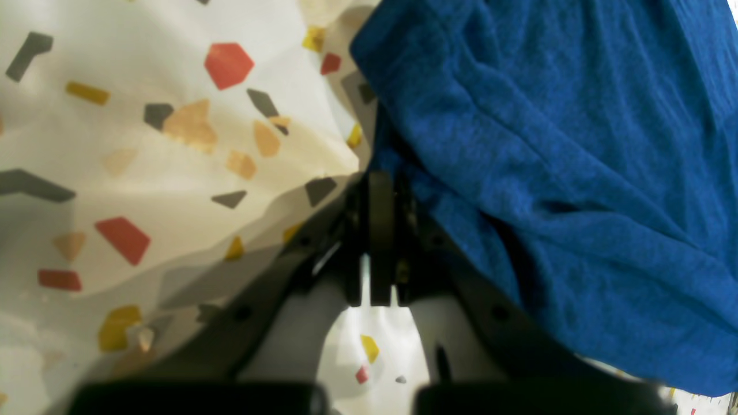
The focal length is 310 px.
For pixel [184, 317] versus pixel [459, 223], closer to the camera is pixel [184, 317].
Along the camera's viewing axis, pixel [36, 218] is 8cm out.
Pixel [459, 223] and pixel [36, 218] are 13cm apart.
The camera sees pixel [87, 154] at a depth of 8cm.
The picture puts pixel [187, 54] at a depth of 9cm.
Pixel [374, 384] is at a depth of 12cm.
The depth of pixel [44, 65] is 8cm.
